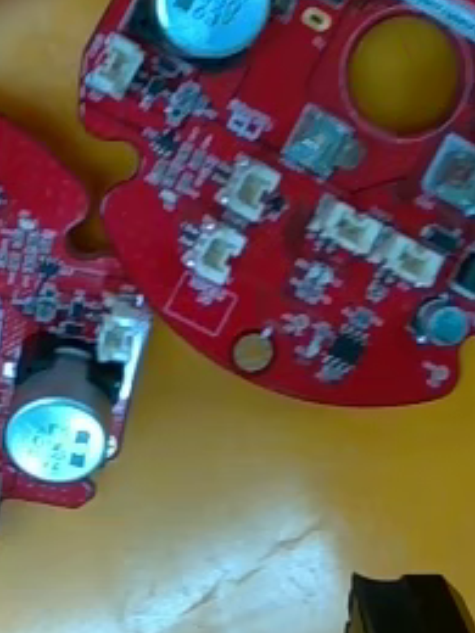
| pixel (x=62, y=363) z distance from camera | 15 cm |
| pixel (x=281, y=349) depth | 16 cm |
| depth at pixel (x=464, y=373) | 18 cm |
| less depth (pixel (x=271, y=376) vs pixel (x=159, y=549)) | Pixel (x=271, y=376) |
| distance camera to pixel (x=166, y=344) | 17 cm |
